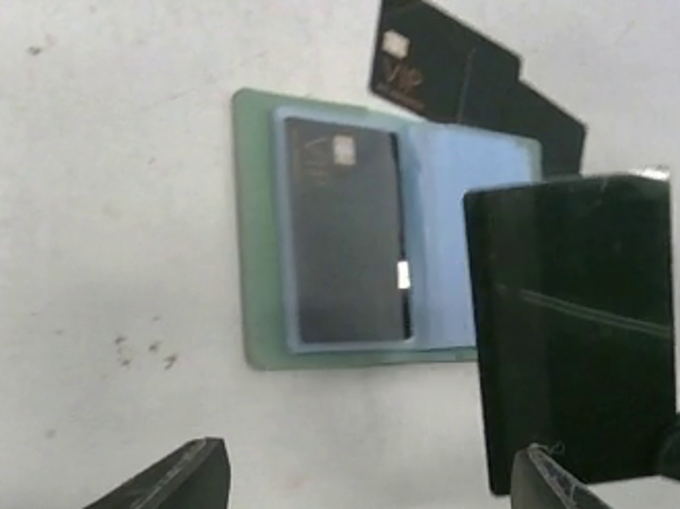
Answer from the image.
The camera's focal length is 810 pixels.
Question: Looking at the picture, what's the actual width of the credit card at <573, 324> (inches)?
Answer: Somewhere near 2 inches.

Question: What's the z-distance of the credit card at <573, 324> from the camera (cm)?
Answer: It's about 21 centimeters away.

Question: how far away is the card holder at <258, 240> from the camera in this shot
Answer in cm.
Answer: I'd estimate 30 centimeters.

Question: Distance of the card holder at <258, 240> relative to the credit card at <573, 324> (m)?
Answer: Roughly 0.14 meters.

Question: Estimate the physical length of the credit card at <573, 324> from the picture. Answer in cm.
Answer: Best guess, 8 centimeters.

